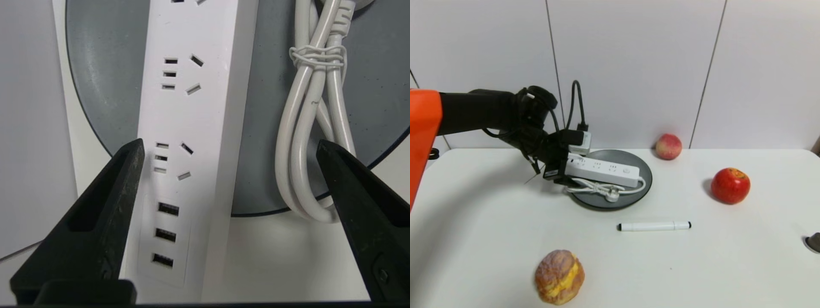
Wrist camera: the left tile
### So how far away from us is the surface at (371, 77) in this picture (inches)? Tell me briefly.
Close to 5.5 in.

### Tell me the distance from the viewpoint to the plate at (107, 86). [inches] Tell me briefly.
8.3 in.

### Say the depth of the strip at (189, 107). [inches] Tell me briefly.
Roughly 5.0 in from the viewpoint.

### Of the surface at (23, 242) and the surface at (284, 270), which is a longer way from the camera? Answer in a sentence.
The surface at (23, 242) is farther.

### which is deeper the surface at (182, 136) or the surface at (244, 226)
Answer in a sentence.
The surface at (244, 226), it's more distant.

### How far from the camera would you say the surface at (87, 272) is (inches)? Answer in a sentence.
I'd say 2.5 in.

### Tell me if the surface at (56, 36) is beyond 5 in from the camera.
Yes

### The strip at (189, 107) is how far from the surface at (87, 272) (inches)? Tell me briefly.
Close to 3.3 in.

